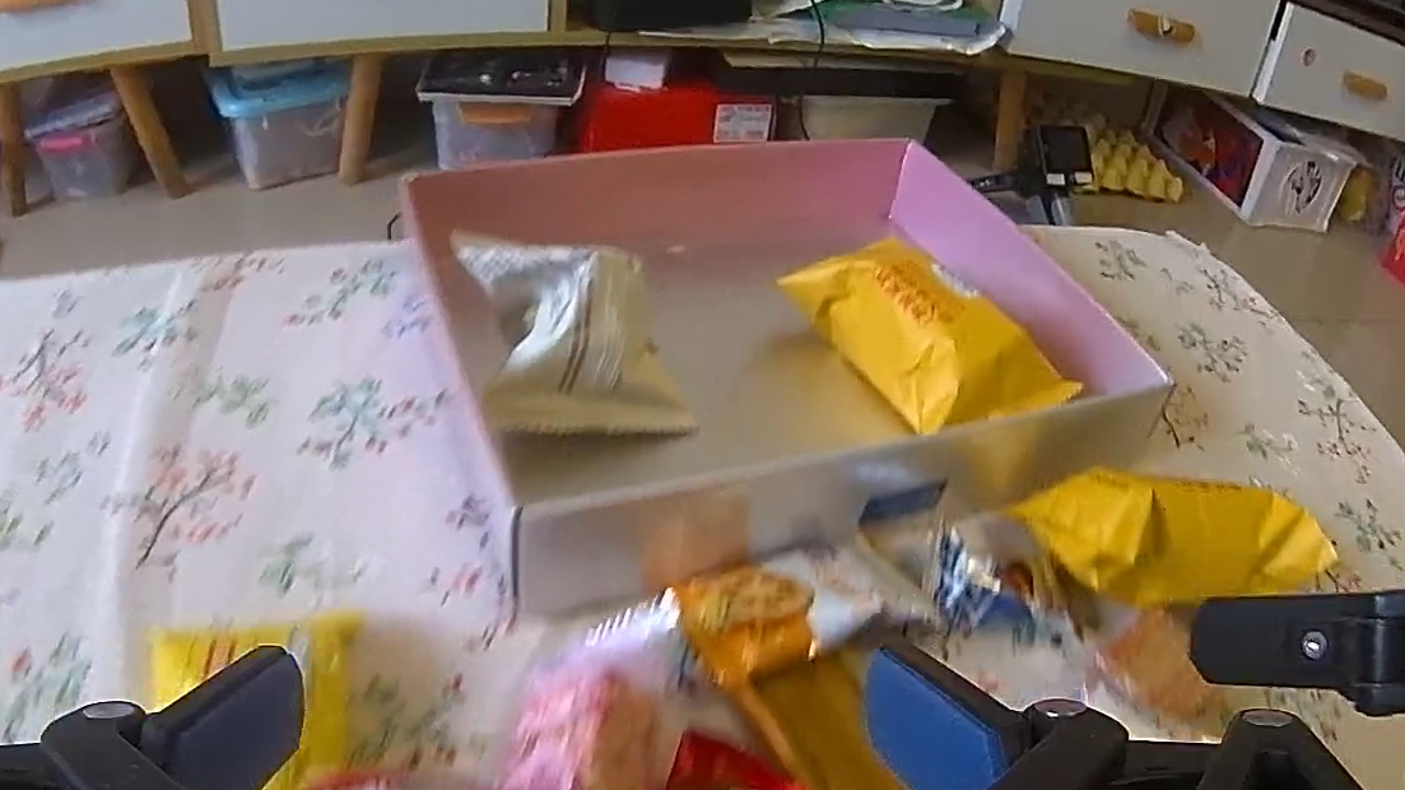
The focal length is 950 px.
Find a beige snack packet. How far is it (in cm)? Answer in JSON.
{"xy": [580, 345], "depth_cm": 30.6}
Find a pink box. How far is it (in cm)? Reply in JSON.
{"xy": [1019, 263], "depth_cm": 38.3}
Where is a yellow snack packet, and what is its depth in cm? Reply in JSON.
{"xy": [930, 333], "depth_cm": 31.9}
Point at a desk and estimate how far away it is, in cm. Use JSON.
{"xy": [13, 466], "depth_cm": 31.1}
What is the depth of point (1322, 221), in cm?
124.5
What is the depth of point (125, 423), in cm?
33.0
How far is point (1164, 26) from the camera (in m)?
1.002
